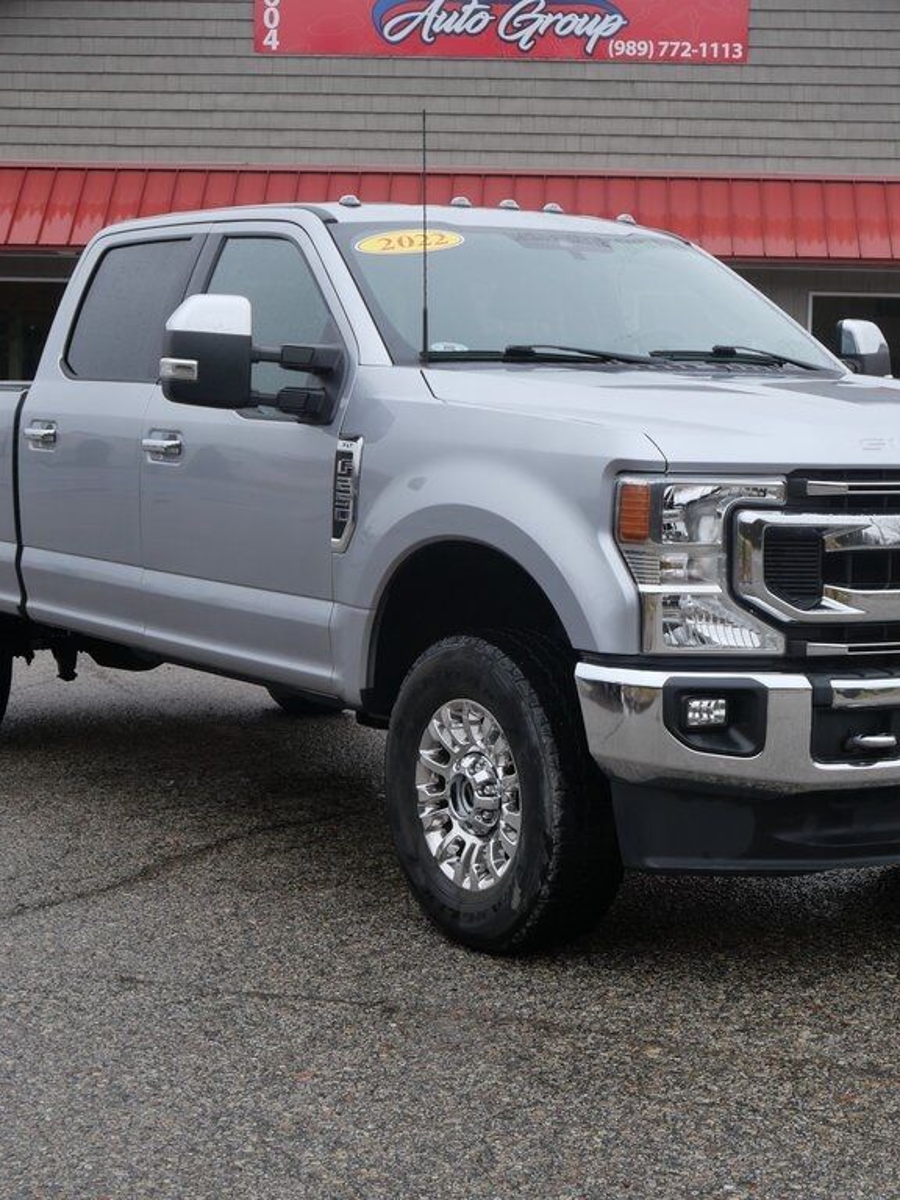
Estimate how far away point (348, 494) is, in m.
6.478
